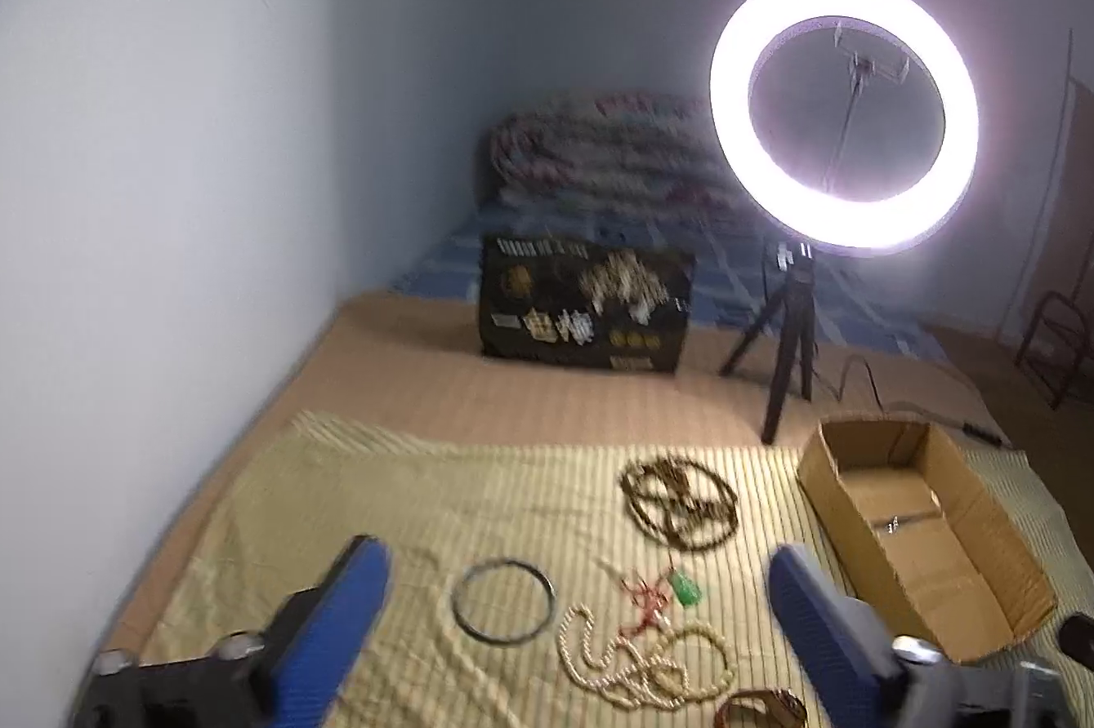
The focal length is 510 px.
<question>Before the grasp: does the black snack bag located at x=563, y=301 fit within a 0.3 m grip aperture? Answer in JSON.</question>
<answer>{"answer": true}</answer>
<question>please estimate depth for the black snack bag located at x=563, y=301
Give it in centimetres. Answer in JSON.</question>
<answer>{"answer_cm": 54.8}</answer>
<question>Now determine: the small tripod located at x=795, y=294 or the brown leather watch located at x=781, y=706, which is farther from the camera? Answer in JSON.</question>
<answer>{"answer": "small tripod"}</answer>
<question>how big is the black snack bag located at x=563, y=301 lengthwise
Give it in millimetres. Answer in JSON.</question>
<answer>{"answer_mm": 234}</answer>
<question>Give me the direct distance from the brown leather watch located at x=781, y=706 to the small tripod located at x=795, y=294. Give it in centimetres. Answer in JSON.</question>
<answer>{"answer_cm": 38.2}</answer>
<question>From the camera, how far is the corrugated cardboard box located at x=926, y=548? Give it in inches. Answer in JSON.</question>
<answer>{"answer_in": 14.7}</answer>
